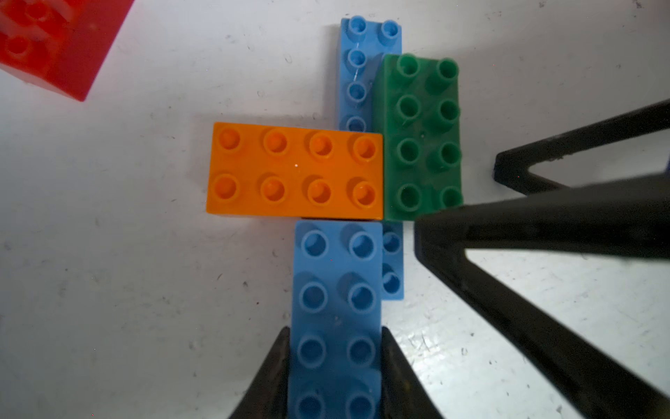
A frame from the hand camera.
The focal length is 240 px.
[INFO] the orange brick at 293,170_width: 3.2 cm
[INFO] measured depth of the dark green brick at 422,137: 9.2 cm
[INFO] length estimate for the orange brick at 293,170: 6.5 cm
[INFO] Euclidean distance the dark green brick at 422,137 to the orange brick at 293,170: 5.2 cm
